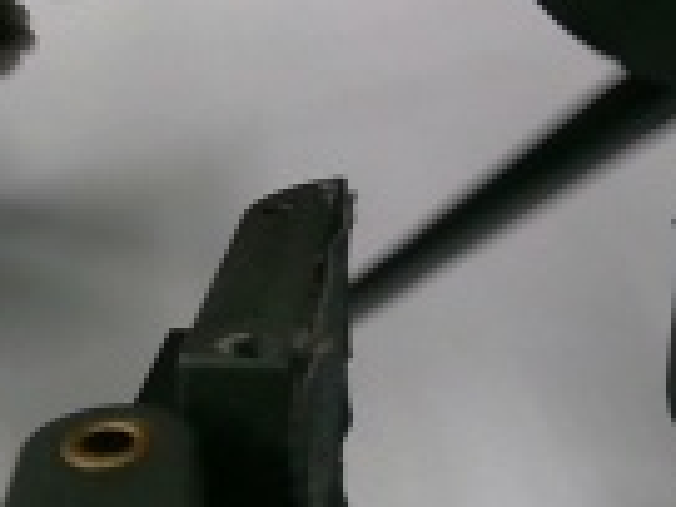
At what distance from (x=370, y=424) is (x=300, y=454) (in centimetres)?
14.8

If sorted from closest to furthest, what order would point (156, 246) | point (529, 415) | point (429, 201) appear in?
point (529, 415) → point (429, 201) → point (156, 246)

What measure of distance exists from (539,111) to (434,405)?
91 millimetres

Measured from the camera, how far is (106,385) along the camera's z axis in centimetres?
25.9

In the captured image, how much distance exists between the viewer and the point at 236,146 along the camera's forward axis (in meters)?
0.308

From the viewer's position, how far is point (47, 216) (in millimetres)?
315

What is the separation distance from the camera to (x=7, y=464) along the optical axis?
251mm

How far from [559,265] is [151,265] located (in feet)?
0.354

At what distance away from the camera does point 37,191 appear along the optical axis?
32.6 cm

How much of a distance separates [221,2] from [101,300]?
0.135 m

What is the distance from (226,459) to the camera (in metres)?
0.078

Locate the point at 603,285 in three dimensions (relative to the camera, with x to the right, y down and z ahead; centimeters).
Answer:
(5.7, 0.7, 22.8)

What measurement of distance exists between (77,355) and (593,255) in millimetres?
127

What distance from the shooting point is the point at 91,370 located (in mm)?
264

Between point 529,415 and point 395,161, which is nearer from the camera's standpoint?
point 529,415

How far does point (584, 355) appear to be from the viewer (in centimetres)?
21.8

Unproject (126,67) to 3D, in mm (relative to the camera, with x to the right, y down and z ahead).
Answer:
(-70, -62, 361)

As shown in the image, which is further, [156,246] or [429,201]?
[156,246]

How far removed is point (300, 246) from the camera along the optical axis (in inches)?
3.70

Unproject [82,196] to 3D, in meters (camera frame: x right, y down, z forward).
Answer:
(-0.073, -0.017, 0.316)

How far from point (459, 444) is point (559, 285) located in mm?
43

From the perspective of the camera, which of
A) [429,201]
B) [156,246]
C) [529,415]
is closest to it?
[529,415]
